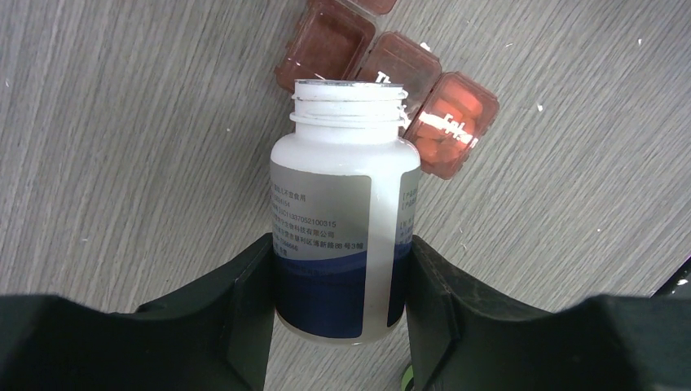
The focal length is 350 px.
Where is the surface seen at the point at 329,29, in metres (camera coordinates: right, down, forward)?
(-0.006, -0.064, 0.135)

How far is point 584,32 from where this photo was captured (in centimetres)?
15.5

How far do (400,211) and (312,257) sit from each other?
0.030 m

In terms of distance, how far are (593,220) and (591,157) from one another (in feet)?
0.116

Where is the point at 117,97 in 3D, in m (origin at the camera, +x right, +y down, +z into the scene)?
(-0.103, -0.045, 0.157)

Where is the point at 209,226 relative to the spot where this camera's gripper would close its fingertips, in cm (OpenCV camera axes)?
(-6.6, -0.3, 3.0)

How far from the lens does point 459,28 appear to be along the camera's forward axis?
6.02 inches

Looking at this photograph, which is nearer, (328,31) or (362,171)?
(362,171)

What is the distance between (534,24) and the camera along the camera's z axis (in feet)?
0.502

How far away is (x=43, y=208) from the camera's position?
0.569 feet

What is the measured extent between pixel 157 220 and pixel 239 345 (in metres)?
0.115

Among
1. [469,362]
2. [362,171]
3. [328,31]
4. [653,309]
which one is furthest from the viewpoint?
[328,31]

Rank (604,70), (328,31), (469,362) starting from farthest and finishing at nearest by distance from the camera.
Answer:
(604,70) → (328,31) → (469,362)

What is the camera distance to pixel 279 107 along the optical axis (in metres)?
0.161

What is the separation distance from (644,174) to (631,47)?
64mm

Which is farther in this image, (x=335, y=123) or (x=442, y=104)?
(x=442, y=104)

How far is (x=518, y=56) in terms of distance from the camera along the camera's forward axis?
157mm

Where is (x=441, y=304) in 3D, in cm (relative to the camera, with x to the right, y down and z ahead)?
(2.2, 2.5, 8.3)

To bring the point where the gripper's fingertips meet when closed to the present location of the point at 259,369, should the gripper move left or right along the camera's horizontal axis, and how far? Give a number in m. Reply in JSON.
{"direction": "left", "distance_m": 0.024}

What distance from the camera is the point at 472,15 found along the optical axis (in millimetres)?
151

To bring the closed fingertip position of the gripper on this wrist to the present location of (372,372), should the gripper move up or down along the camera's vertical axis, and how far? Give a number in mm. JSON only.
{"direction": "down", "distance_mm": 90}

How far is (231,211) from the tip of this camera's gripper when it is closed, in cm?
6.2

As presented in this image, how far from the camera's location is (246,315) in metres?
0.095

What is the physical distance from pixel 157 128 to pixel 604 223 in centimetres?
23.2

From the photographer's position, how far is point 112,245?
0.181 meters

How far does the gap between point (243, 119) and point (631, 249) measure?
8.55 inches

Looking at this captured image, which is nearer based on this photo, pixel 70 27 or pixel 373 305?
pixel 373 305
